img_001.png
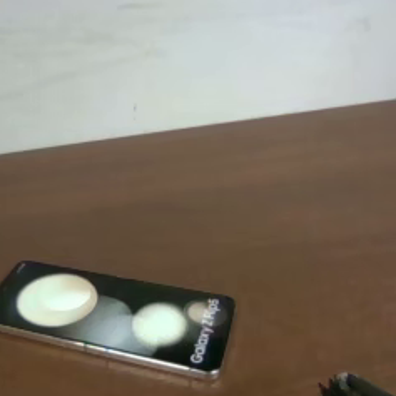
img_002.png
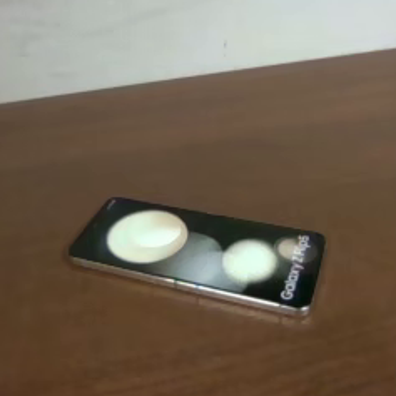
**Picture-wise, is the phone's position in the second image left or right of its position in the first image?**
right

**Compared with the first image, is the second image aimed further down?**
yes

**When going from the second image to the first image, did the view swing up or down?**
up

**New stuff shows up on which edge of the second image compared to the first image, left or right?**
left

